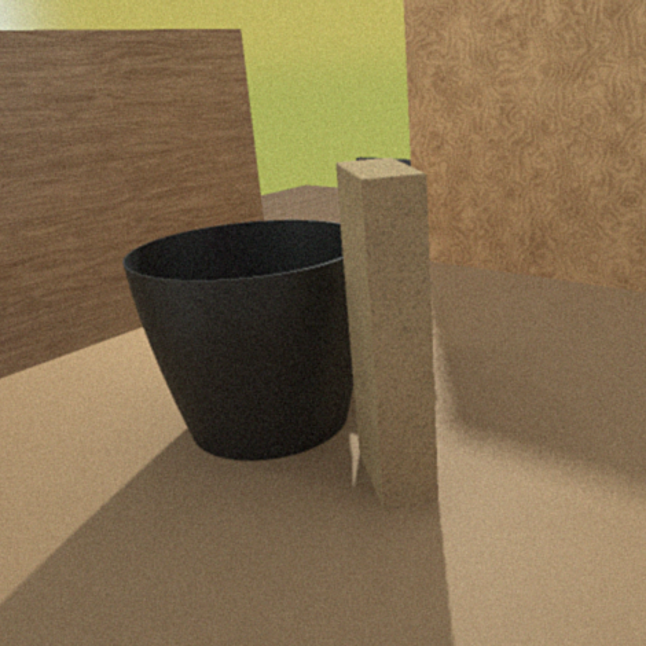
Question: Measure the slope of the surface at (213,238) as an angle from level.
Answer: 86°

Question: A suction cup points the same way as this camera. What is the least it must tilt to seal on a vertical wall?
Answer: 20°

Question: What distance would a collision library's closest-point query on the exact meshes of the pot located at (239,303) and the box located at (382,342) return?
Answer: 0.006 meters

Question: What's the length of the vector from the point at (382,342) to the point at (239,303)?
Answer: 0.107 meters

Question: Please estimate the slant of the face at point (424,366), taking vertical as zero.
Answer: 0°

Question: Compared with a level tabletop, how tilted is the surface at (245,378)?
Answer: 79°

